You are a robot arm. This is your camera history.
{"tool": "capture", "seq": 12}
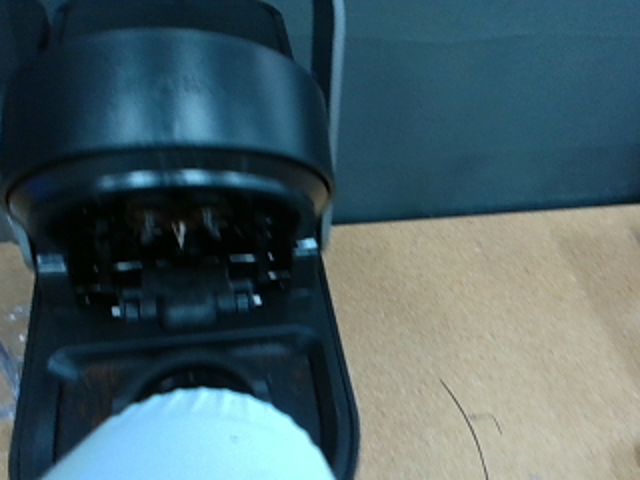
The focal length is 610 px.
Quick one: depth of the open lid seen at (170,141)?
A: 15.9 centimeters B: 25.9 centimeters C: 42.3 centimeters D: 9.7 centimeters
A
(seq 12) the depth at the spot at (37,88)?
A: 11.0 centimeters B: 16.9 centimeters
B
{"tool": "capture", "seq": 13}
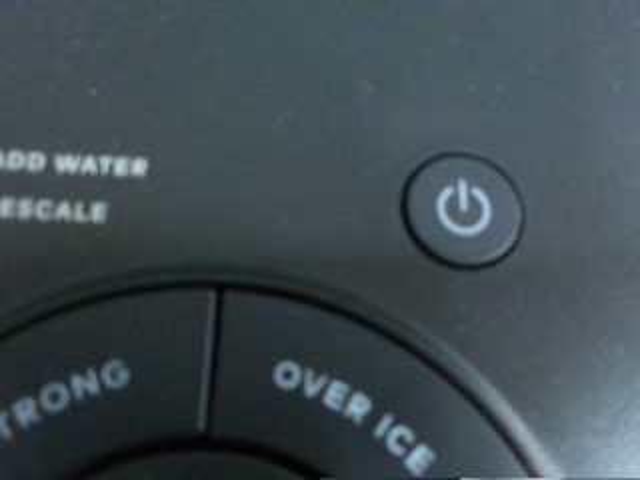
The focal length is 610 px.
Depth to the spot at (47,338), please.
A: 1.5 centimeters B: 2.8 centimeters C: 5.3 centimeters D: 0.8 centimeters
C
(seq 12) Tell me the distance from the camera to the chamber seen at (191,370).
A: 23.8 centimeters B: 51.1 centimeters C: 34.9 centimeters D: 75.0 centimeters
A
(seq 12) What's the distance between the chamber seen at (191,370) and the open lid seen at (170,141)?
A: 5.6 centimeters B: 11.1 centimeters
B
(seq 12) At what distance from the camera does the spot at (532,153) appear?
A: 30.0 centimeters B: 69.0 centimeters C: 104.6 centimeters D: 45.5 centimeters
B
